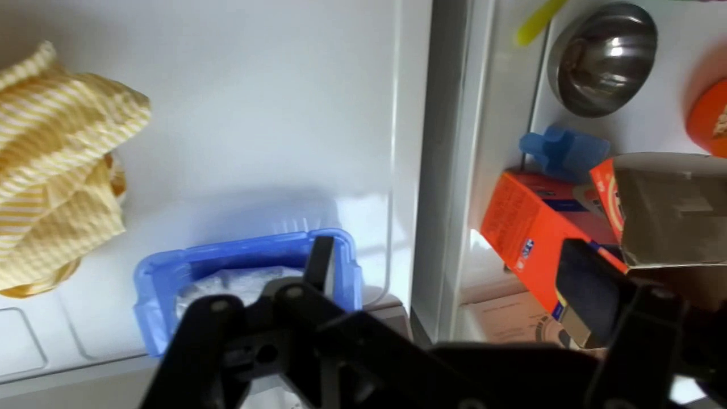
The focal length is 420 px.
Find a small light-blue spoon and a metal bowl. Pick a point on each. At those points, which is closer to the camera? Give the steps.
Small light-blue spoon: at (565, 152), depth ≈ 52.5 cm
Metal bowl: at (605, 60), depth ≈ 46.1 cm
Depths: 46.1 < 52.5
Answer: metal bowl
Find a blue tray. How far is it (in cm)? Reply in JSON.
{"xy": [244, 246], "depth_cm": 48.6}
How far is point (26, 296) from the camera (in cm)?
43.9
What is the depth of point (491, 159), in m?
0.542
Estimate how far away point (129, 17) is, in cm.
37.2
